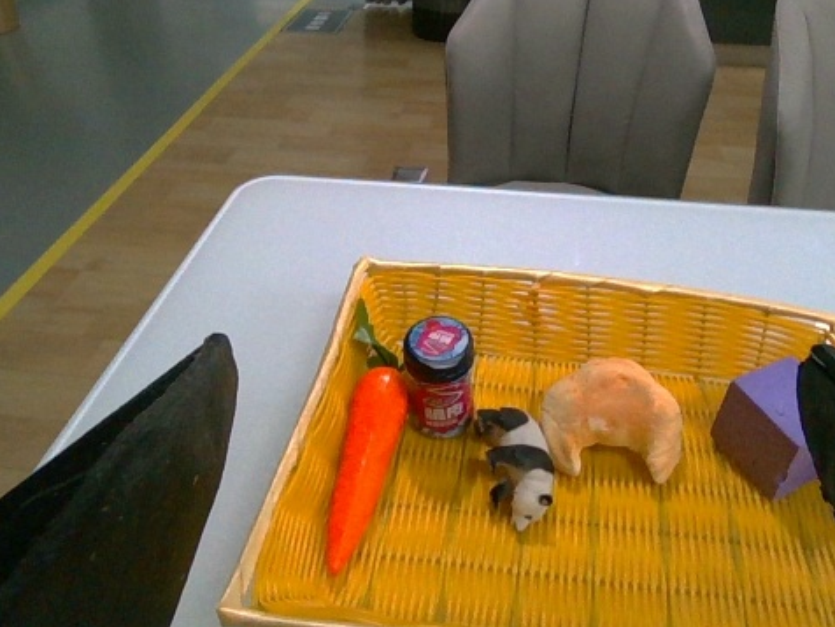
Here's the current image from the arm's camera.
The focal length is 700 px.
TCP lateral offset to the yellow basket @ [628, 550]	4 in to the right
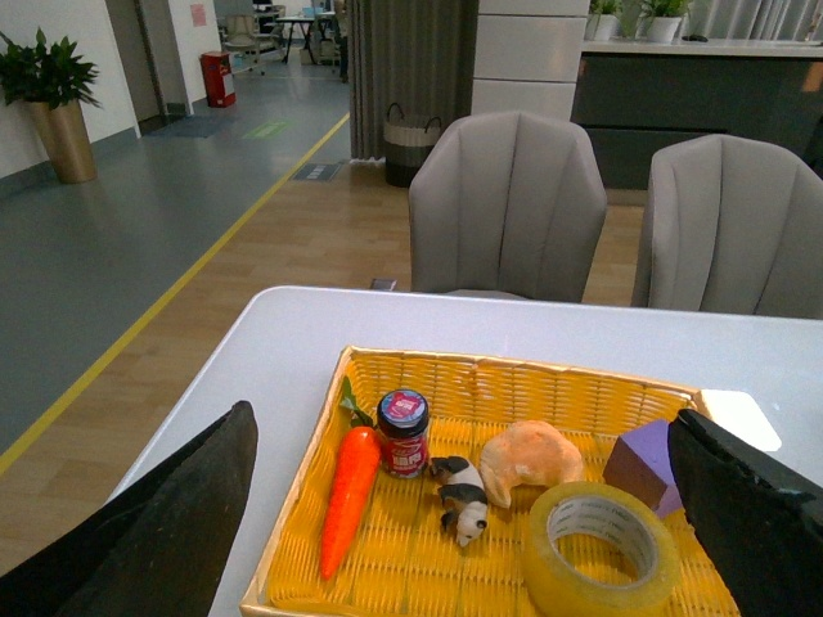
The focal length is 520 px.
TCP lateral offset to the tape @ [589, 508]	6 in to the right
